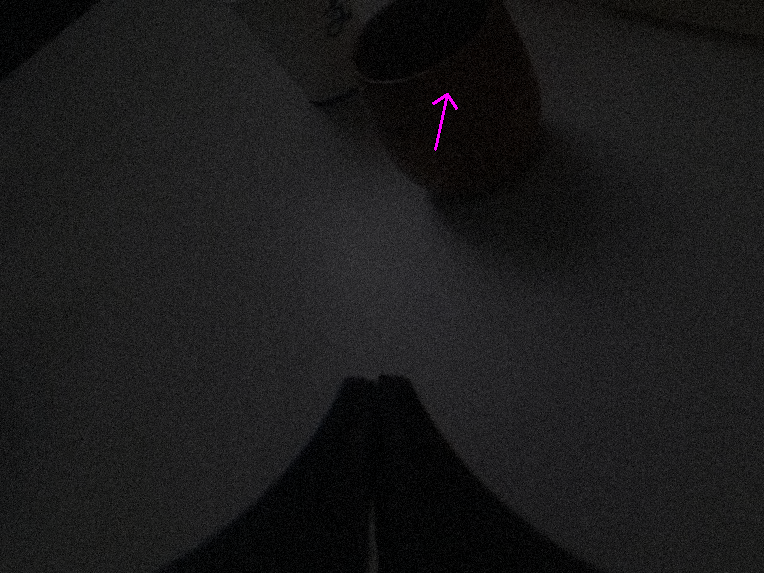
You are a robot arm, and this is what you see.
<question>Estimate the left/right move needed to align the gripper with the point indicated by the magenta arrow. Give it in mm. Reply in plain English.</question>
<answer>Roughly 28 millimeters right.</answer>
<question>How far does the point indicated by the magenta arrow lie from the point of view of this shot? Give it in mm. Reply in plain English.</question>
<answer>I'd say 228 millimeters.</answer>
